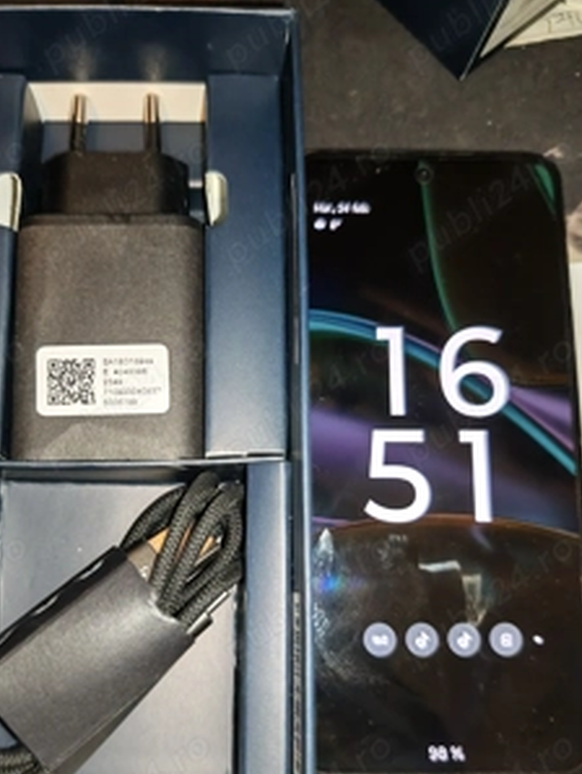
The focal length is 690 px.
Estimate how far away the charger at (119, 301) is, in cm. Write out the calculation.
Edge pixels: (80, 95), (77, 459)
Real span ≈ 8.6 cm
Apparent span = sqrt((80 - 77)^2 + (459 - 95)^2) = 364 px
Distance from the camera = focal length * real span / apparent span = 690 * 8.6 / 364 = 16.3 cm
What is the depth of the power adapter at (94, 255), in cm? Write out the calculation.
Edge pixels: (80, 95), (77, 459)
Real span ≈ 8.6 cm
Apparent span = sqrt((80 - 77)^2 + (459 - 95)^2) = 364 px
Distance from the camera = focal length * real span / apparent span = 690 * 8.6 / 364 = 16.3 cm
